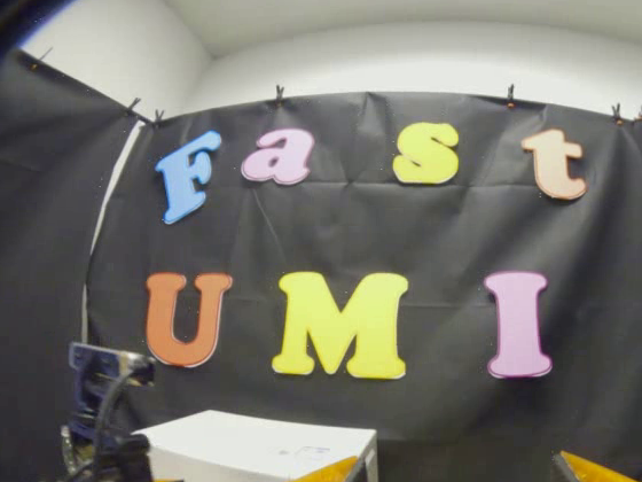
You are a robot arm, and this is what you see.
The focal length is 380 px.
Operator: Which object has the greater depth, the point at 468,123 or the point at 530,282?
Robot: point at 468,123
Operator: Need the closer of the point at 345,46 and the point at 420,475 to the camera.
Robot: point at 420,475
Operator: Where along the depth axis is the point at 330,108, counting from the camera, in metres? Just the number.
Robot: 1.240
Operator: Which is farther from the spot the photo was taken from, the point at 599,365 or the point at 360,76?
Robot: point at 360,76
Operator: Distance from the point at 599,365 to the point at 360,76, in metres? Just the number.
Robot: 1.453
Operator: What is the true 3D distance from the point at 420,475 to the point at 530,282, in metres? Just the number.
Robot: 0.641
